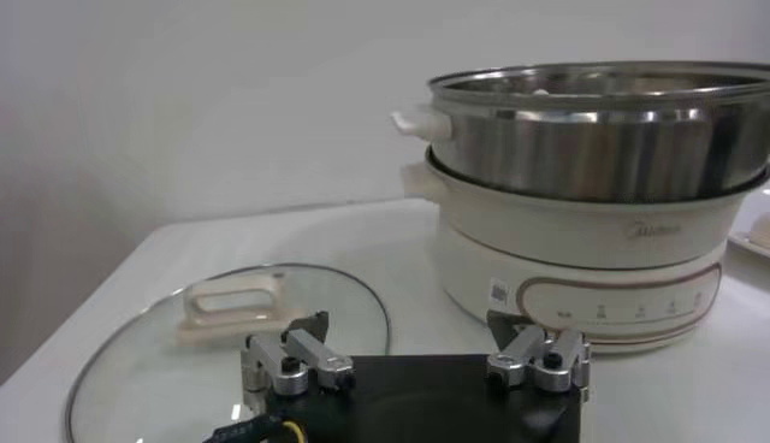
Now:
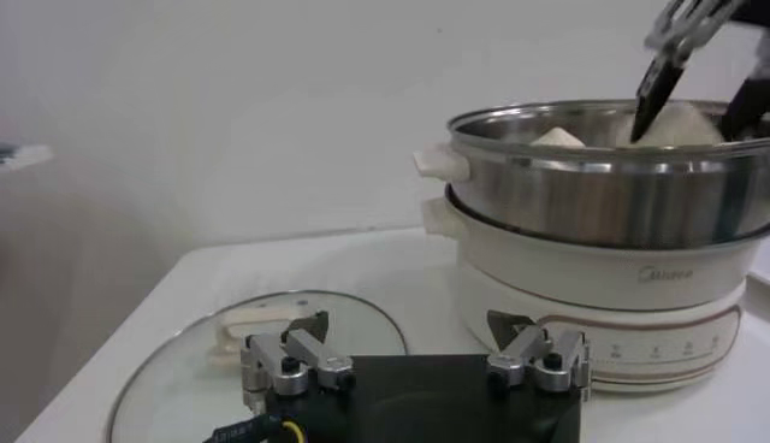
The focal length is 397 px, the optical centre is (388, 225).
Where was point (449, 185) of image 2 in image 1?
[430, 148]
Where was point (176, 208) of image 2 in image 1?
[141, 183]
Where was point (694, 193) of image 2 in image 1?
[682, 143]
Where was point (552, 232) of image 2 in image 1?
[537, 189]
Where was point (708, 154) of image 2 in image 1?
[696, 101]
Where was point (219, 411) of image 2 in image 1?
[191, 389]
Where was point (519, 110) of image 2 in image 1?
[501, 73]
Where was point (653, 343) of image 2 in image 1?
[639, 302]
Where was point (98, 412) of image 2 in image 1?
[55, 394]
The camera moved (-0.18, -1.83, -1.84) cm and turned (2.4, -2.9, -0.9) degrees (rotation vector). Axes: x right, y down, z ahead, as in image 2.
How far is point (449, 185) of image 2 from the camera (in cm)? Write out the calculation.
Same point in image 1: (430, 148)
Lens distortion: small
Without the rotation = (430, 148) rotated by (-2.4, 2.9, 0.9) degrees = (451, 165)
Parallax in y = 165 - 185 = -20 px
Pixels from centre = 165 - 225 = -60 px
Depth = (focal length * move down - pixels from centre * move ahead) / parallax = (397 * (-1.83) - (-60) * (-1.84)) / (-20) = (-726.51 - 110.4) / (-20) = -836.91 / (-20) = 41.8 cm
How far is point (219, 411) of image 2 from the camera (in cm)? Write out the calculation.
Same point in image 1: (191, 389)
Lens distortion: small
Without the rotation = (191, 389) rotated by (-2.4, 2.9, 0.9) degrees = (210, 402)
Parallax in x = 210 - 219 = -9 px, too small to triangulate
Depth by eye ~ 35.8 cm
